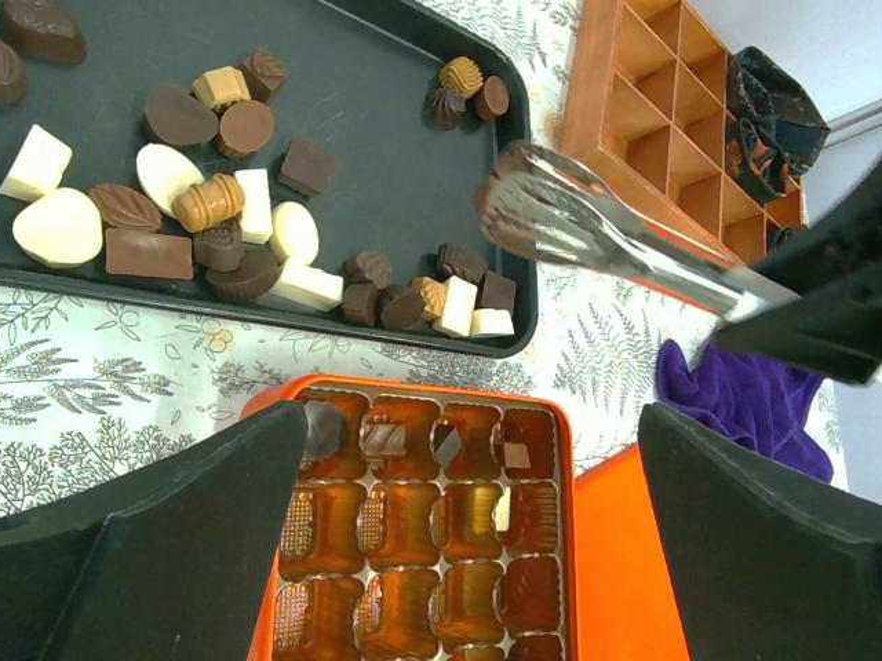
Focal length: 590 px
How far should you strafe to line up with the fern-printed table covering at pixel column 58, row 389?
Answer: Looks like 182 millimetres to the left.
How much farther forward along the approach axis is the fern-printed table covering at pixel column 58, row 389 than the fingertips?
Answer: It's 65 millimetres.
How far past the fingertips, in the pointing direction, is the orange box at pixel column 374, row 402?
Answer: Around 88 millimetres to go.
